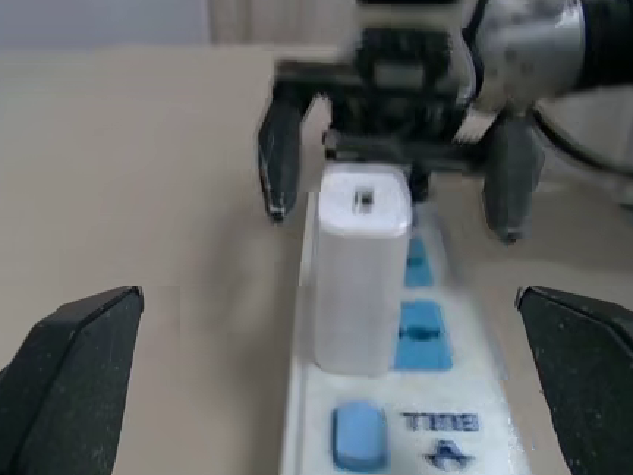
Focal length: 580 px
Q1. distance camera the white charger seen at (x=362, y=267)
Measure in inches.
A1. About 5.9 inches

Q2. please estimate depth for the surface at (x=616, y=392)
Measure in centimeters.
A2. About 7.7 centimeters

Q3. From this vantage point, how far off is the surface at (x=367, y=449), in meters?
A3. About 0.143 meters

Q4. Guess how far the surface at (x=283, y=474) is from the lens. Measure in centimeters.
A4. About 14.0 centimeters

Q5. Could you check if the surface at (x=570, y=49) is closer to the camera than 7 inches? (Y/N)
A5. N

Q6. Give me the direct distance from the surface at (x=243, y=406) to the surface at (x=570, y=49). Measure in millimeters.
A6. About 238 millimeters

